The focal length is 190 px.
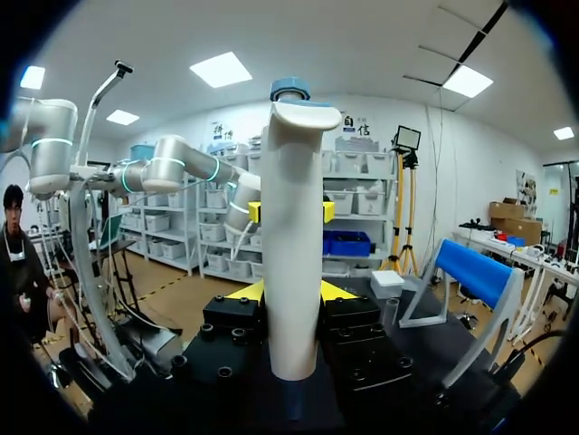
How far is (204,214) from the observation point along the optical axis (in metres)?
2.757

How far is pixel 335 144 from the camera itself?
2382 millimetres

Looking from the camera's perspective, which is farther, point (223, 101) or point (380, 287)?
point (223, 101)

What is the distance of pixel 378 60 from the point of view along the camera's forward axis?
1.417 metres

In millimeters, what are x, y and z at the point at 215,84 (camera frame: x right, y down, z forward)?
(-1022, -1666, 1964)

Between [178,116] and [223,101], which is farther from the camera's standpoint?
[178,116]

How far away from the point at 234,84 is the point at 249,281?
100.71 inches

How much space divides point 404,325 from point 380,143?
7.809ft

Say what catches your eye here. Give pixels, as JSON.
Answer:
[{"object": "pipette", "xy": [289, 271]}]

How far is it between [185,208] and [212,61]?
1.874 metres

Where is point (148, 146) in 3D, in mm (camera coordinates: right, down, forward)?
(-2597, -1165, 2561)

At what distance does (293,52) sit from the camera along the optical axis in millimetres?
1469

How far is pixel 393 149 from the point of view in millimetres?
1599

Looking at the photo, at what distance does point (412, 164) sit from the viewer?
5.808ft

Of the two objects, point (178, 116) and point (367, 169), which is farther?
point (178, 116)

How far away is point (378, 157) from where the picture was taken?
1.792 meters

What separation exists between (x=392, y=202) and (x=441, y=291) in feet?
4.543

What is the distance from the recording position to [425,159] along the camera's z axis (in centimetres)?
212.8
